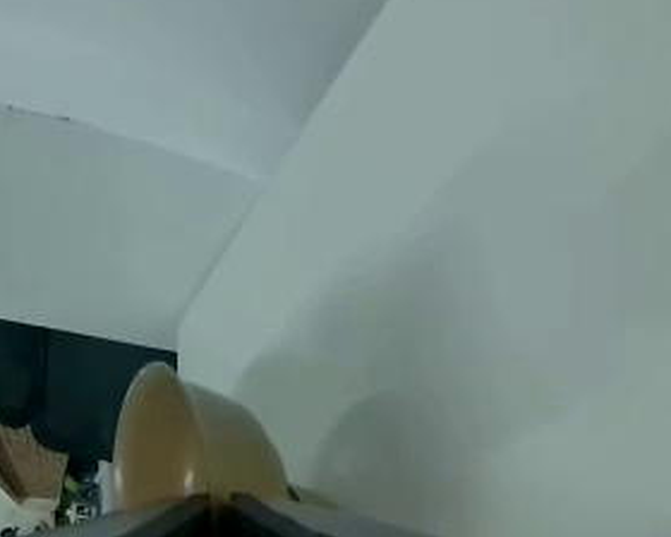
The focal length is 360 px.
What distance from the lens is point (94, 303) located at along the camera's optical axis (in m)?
0.458

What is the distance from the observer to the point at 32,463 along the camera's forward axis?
5.580 ft

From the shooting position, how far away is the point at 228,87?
0.991 ft

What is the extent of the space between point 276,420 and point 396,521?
12.8cm

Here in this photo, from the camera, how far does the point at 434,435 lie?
16.3 cm

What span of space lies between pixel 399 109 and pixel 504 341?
165 millimetres

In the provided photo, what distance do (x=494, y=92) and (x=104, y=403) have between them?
0.903m

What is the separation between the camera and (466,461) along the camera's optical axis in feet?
0.485

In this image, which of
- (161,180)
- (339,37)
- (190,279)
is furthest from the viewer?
(190,279)

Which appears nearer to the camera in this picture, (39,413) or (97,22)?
(97,22)

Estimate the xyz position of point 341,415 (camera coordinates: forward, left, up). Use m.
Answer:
(0.212, -0.007, -0.088)

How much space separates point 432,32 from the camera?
0.770 feet

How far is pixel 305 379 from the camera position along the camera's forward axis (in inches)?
9.80

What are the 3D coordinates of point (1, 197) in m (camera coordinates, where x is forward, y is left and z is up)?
(0.285, 0.353, 0.094)

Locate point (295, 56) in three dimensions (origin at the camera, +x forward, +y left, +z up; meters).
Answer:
(0.301, 0.025, 0.185)

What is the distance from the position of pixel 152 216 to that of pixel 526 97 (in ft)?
1.179

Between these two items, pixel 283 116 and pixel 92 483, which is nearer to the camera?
pixel 283 116

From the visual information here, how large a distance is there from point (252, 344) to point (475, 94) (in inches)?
10.06

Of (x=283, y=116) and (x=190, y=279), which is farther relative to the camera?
(x=190, y=279)

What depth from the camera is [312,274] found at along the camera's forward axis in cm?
27.7

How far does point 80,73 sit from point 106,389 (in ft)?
2.337

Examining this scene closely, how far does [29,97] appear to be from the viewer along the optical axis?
236mm

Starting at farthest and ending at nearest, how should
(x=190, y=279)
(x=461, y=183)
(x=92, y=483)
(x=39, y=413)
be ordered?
(x=92, y=483) > (x=39, y=413) > (x=190, y=279) > (x=461, y=183)
